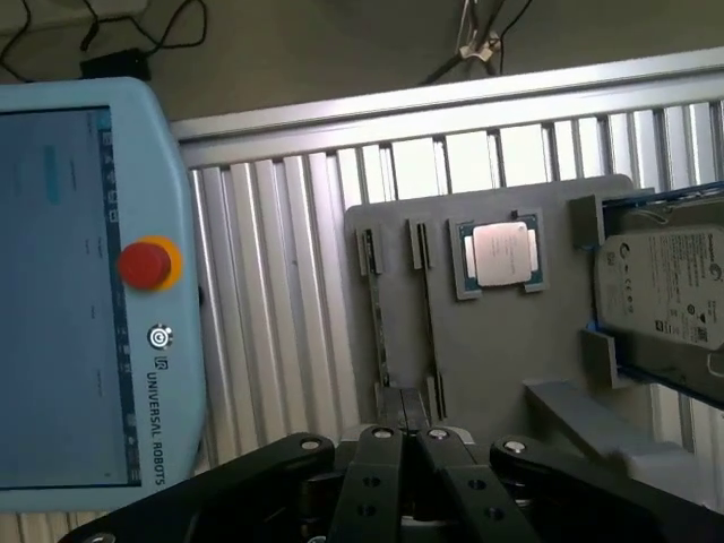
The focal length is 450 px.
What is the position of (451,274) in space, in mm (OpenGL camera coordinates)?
(66, 2, -323)

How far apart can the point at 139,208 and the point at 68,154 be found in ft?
0.21

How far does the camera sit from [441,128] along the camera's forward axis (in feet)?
1.08

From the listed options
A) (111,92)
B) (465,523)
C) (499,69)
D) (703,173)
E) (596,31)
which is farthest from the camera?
(596,31)

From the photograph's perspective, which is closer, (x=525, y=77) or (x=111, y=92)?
(x=111, y=92)

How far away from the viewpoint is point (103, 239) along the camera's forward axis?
30.2 cm

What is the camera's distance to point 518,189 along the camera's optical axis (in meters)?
0.32

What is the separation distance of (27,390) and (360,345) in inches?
9.42

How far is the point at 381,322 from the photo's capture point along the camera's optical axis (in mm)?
325

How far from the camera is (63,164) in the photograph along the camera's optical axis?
300 millimetres

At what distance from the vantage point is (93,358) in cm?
30.8

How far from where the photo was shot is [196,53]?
115.5 cm

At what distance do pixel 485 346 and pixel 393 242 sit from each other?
102 mm

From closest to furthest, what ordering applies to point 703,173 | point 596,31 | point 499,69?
1. point 703,173
2. point 499,69
3. point 596,31

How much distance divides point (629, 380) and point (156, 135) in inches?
13.76

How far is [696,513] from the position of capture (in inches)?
3.02

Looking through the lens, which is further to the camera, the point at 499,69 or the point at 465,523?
the point at 499,69

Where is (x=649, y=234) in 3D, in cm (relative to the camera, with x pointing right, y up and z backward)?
(16.3, 2.4, -24.9)

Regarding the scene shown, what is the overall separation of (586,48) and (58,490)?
131.4 cm

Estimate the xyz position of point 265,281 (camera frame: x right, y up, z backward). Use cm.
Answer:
(-7.3, -0.3, -34.1)

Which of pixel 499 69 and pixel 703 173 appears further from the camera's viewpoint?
pixel 499 69

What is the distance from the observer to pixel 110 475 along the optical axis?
31.2cm

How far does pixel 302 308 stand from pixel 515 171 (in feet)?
0.62
